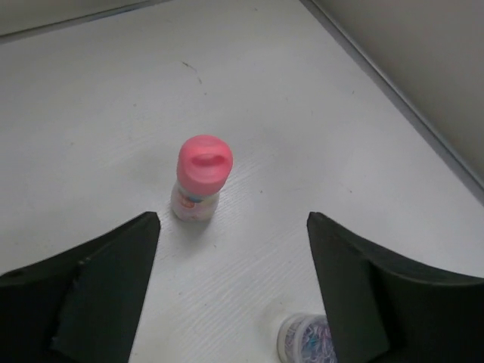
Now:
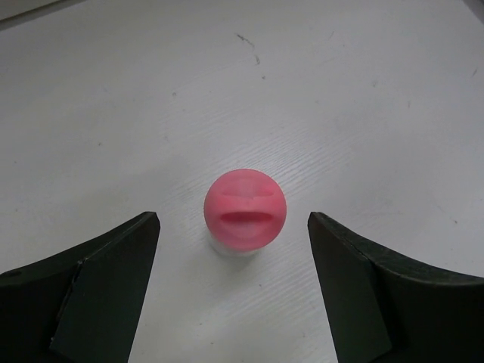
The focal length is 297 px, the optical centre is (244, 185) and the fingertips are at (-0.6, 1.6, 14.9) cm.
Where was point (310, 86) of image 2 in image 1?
[241, 100]
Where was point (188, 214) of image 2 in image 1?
[153, 195]
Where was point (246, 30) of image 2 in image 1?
[189, 59]
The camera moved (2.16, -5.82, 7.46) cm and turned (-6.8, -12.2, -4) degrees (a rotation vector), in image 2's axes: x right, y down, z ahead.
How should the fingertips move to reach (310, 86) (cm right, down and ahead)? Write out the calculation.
Match in image 1: (241, 100)
Lens distortion: small
With the camera's turn undone = (241, 100) rotated by (6.8, 12.2, 4) degrees = (314, 60)
Disparity in y = 60 - 86 = -26 px
Pixels from centre = 60 - 185 = -125 px
Depth = (focal length * move down - pixels from centre * move ahead) / disparity = (297 * (-5.82) - (-125) * 7.46) / (-26) = (-1728.54 - (-932.5)) / (-26) = -796.04 / (-26) = 30.6 cm
Right of the camera = (x - centre x) * depth / focal length = (310 - 244) * 30.6 / 297 = 6.8 cm
Down from the camera = (y - centre y) * depth / focal length = (86 - 185) * 30.6 / 297 = -10.2 cm
Offset = (right, down, depth) - fingertips = (6.8, -10.2, 30.6) - (-0.6, 1.6, 14.9) = (7.4, -11.8, 15.7) cm
Is that point where the fingertips would close? no
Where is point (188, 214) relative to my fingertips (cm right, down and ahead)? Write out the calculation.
Match in image 1: (153, 195)
Lens distortion: small
With the camera's turn undone = (153, 195) rotated by (6.8, 12.2, 4) degrees = (219, 156)
Disparity in y = 156 - 214 = -58 px
Pixels from centre = 156 - 185 = -29 px
Depth = (focal length * move down - pixels from centre * move ahead) / disparity = (297 * (-5.82) - (-29) * 7.46) / (-58) = (-1728.54 - (-216.34)) / (-58) = -1512.2 / (-58) = 26.1 cm
Right of the camera = (x - centre x) * depth / focal length = (188 - 244) * 26.1 / 297 = -4.9 cm
Down from the camera = (y - centre y) * depth / focal length = (214 - 185) * 26.1 / 297 = 2.5 cm
Offset = (right, down, depth) - fingertips = (-4.9, 2.5, 26.1) - (-0.6, 1.6, 14.9) = (-4.3, 0.9, 11.2) cm
Is that point where the fingertips would close? no
